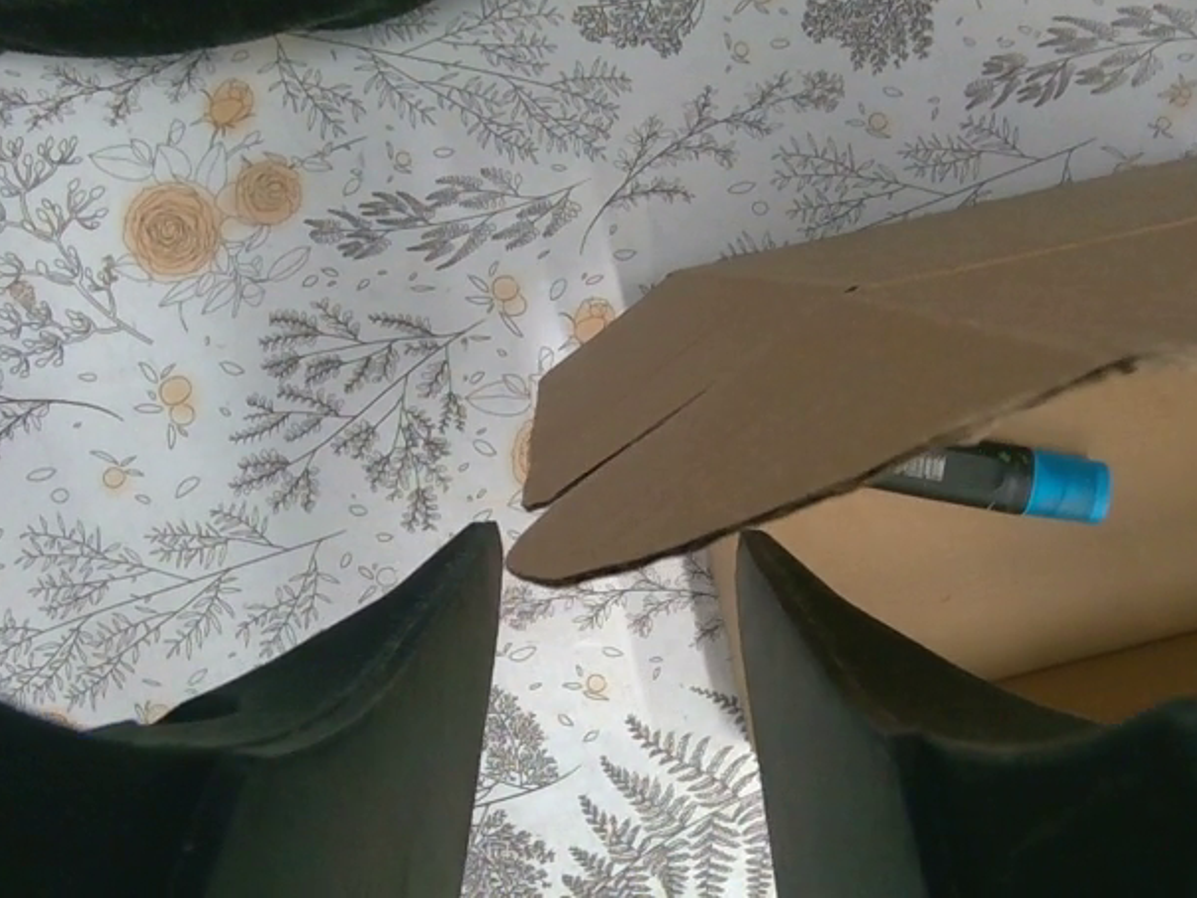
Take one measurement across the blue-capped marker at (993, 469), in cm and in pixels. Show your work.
Actual size: about 2.7 cm
Opposite edges: (987, 509), (998, 443)
Size in the image = sqrt((998 - 987)^2 + (509 - 443)^2) = 67 px
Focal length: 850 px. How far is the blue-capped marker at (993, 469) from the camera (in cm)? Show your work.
Depth = focal length * actual size / size in the image = 850 * 2.7 / 67 = 34.3 cm
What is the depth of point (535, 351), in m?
0.346
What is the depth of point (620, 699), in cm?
34.4
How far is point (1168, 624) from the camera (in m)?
0.351
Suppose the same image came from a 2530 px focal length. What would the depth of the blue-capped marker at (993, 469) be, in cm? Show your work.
Depth = focal length * actual size / size in the image = 2530 * 2.7 / 67 = 102.0 cm
